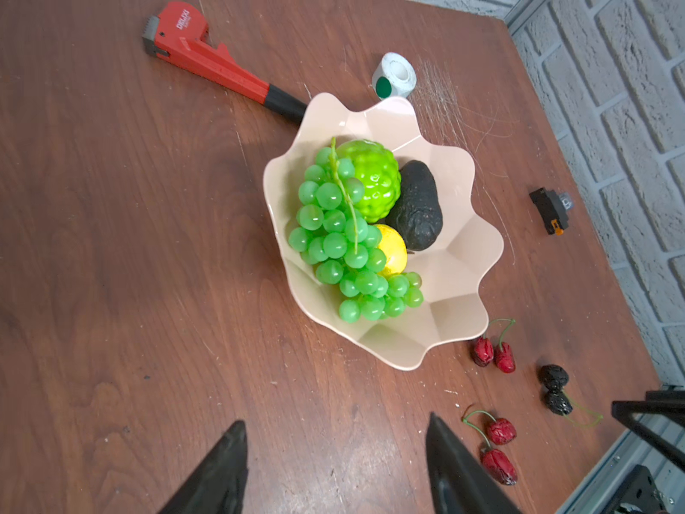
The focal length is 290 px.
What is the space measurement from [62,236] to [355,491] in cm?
31.2

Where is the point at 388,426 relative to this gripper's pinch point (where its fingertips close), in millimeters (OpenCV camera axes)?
(48, 105, 190)

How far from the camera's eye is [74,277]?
0.215 m

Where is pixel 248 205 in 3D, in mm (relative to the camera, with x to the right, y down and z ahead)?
(-93, -47, 285)

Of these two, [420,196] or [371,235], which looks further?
[420,196]

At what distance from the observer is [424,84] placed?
45.3 cm

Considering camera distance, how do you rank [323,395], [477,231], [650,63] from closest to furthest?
[323,395] → [477,231] → [650,63]

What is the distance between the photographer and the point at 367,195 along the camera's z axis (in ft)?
0.827

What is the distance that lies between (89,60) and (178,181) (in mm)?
127

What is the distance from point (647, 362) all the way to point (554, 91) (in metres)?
0.511

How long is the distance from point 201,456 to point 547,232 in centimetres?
55.5

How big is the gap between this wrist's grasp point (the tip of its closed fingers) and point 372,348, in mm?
146

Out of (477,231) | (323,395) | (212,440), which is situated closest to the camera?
(212,440)

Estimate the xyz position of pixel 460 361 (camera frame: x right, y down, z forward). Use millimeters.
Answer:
(139, 117, 339)

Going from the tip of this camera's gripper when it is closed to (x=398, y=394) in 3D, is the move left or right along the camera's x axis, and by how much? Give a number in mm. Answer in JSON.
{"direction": "right", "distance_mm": 60}

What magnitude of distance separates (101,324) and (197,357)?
2.82 inches

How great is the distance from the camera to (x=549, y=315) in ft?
1.413

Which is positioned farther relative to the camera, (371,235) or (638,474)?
(638,474)

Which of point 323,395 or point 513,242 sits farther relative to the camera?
point 513,242

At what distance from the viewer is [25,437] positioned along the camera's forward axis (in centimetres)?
18.1

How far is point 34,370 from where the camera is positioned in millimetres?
192

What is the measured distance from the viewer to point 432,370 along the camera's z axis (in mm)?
320

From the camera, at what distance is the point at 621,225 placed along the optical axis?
56.1 cm

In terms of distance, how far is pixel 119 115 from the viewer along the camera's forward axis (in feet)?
0.850

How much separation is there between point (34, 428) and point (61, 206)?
0.488 ft

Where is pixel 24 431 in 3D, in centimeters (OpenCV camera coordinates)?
(-20.8, 10.7, 18.2)

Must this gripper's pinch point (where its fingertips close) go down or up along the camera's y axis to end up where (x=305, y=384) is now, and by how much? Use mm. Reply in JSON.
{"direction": "down", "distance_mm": 56}
